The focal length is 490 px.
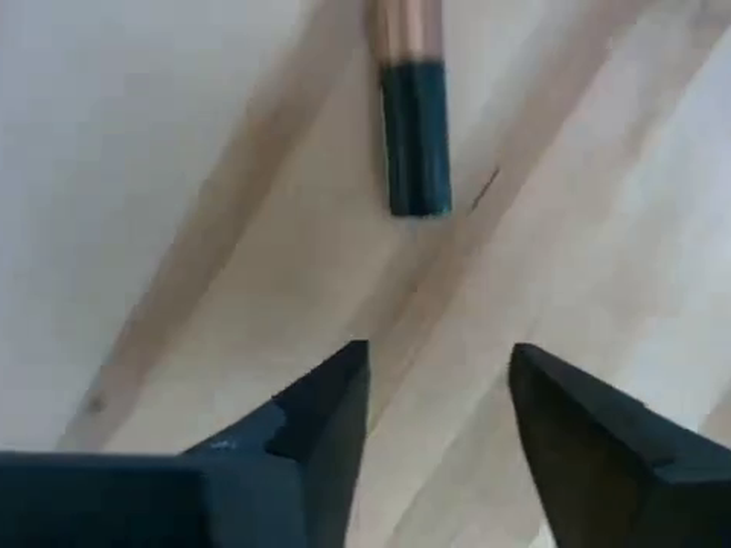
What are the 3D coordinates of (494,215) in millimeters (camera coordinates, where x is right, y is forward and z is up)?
(31, 116, 14)

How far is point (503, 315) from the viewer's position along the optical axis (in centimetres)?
12.3

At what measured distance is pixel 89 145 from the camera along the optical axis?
98mm

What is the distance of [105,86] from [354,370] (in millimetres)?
71

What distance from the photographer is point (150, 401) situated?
11.5 centimetres

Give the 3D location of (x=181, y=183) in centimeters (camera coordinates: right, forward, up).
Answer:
(-3.7, 10.3, 1.8)

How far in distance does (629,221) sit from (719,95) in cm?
3.8

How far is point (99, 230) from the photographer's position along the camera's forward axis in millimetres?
103

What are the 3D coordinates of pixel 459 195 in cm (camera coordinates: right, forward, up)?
(2.2, 11.3, 1.8)

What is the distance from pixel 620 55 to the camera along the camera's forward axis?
11.1 cm

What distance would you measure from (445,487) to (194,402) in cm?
7.1

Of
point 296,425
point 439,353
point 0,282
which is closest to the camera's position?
point 296,425

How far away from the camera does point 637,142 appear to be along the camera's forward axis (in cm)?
11.7

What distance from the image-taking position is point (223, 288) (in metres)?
0.11

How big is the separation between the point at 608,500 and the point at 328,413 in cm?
4.0

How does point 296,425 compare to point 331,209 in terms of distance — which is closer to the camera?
point 296,425

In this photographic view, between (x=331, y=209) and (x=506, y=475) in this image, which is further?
(x=506, y=475)

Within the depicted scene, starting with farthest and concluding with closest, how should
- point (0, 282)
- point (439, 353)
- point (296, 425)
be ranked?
point (439, 353) → point (0, 282) → point (296, 425)

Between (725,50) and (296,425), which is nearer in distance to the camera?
(296,425)

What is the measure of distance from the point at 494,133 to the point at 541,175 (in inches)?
0.63

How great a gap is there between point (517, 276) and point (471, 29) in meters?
0.06

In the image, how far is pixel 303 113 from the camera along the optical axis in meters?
0.10

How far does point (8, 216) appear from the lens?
0.10 metres
